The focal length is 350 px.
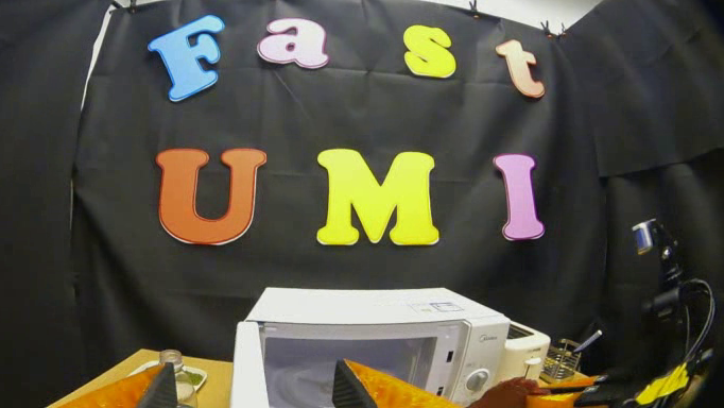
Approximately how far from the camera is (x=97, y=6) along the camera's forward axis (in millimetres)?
667

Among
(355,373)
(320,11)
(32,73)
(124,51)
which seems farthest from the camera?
(320,11)

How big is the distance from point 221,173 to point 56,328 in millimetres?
645

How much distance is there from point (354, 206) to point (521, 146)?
0.59m

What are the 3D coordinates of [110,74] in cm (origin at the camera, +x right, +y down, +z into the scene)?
(-71.2, -46.4, 74.1)

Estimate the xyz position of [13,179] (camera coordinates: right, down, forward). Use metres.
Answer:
(-0.755, -0.078, 0.451)

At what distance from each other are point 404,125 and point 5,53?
1.09 m

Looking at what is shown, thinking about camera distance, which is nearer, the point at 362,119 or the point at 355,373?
the point at 355,373

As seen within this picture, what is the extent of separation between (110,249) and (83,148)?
331mm

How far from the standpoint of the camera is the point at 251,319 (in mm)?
391

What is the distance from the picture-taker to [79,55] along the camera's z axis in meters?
0.63

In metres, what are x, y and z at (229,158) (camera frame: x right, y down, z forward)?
(-0.336, -0.136, 0.821)

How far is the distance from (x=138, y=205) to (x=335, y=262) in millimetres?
540

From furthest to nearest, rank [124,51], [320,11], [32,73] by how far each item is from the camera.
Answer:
[320,11]
[124,51]
[32,73]

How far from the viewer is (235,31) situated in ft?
2.92

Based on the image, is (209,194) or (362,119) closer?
(209,194)

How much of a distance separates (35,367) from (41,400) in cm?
11.2

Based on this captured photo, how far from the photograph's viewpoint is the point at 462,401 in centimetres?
42.2

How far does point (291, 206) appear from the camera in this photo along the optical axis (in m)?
0.84

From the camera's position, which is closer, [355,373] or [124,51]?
[355,373]

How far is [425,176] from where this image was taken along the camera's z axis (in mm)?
929

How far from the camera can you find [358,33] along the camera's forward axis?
969 millimetres

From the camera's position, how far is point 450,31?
1025 mm
